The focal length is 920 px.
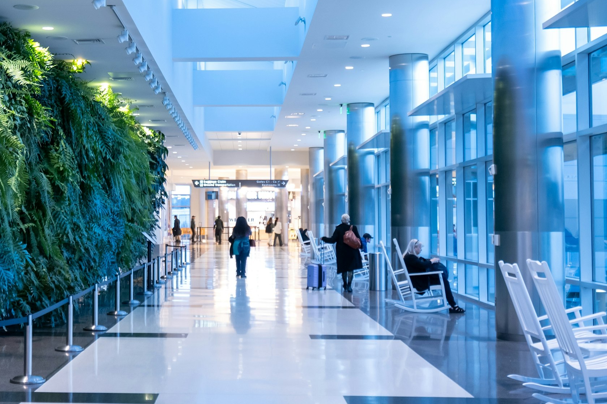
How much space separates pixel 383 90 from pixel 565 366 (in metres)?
15.0

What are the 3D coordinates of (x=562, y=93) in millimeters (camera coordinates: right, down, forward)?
(2916, -1259, 11133)

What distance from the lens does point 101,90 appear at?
14.7 meters

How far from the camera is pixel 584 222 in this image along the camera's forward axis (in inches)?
424

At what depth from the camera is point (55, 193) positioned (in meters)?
11.5

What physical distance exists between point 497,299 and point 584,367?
4.41 meters

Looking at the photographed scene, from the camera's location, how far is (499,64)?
1036 centimetres

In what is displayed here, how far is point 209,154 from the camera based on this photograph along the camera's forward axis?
3798 centimetres

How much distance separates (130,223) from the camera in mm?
15724

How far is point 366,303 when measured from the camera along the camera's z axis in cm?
1482

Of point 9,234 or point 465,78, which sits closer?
point 9,234

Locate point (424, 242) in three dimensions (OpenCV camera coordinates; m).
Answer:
(2.34, 0.78, 18.91)

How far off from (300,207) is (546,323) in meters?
38.4

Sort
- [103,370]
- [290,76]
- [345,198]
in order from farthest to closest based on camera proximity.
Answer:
[345,198] > [290,76] > [103,370]

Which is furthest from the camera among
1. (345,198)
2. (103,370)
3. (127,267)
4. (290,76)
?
(345,198)

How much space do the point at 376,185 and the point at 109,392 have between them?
1800 cm

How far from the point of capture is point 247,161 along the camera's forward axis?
44499 millimetres

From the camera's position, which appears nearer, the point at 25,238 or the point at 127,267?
the point at 25,238

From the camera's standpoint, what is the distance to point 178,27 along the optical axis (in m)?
17.1

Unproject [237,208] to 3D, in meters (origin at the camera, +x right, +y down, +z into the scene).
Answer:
(-3.78, 0.36, 51.94)

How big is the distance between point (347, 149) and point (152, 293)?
9.49m

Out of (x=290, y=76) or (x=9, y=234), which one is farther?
(x=290, y=76)

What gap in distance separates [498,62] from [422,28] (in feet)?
13.7
